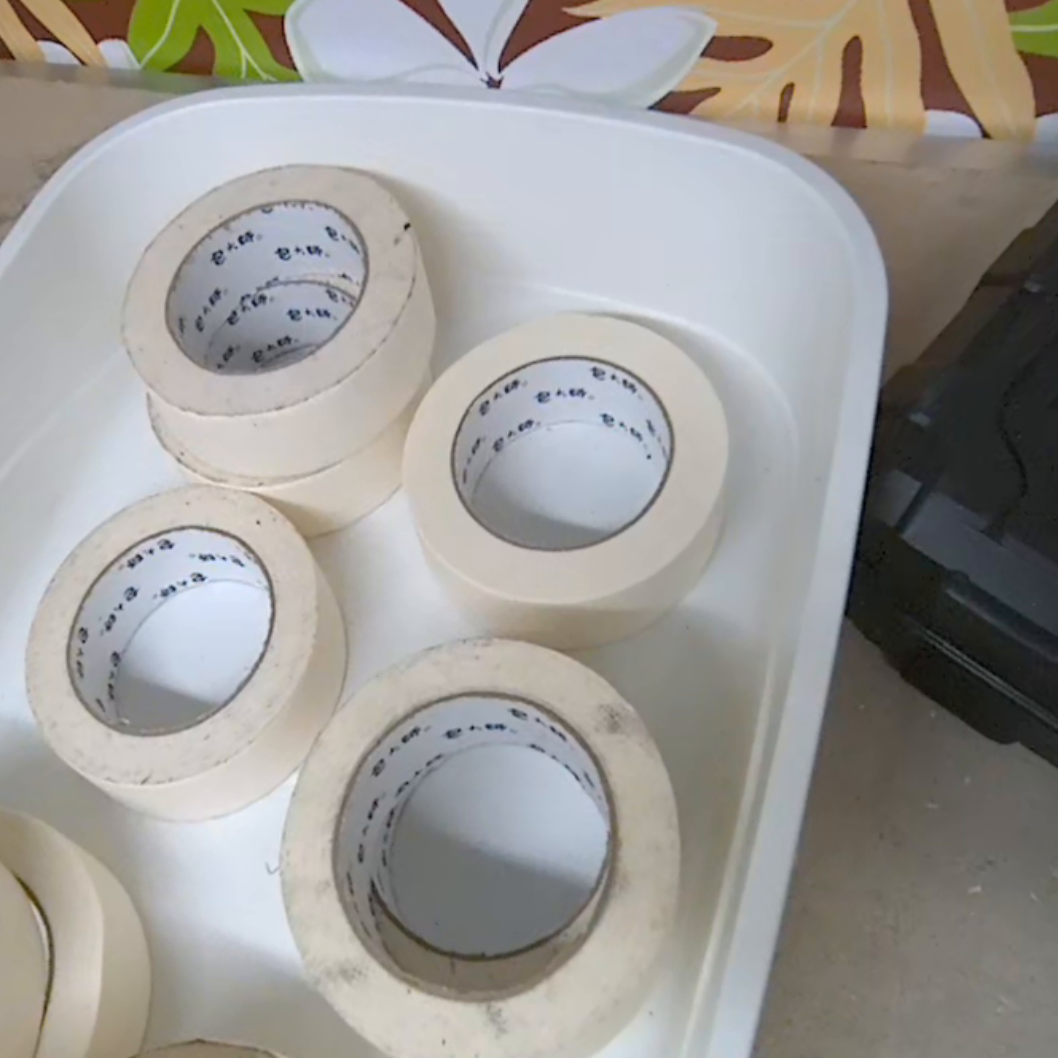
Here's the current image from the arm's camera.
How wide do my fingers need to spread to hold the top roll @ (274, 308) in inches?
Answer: 4.3 inches wide.
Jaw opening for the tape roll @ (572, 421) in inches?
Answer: Probably around 4.6 inches.
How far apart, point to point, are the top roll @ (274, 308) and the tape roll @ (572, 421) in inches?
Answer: The distance is about 5.4 inches.
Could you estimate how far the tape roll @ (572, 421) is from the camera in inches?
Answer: Approximately 17.2 inches.
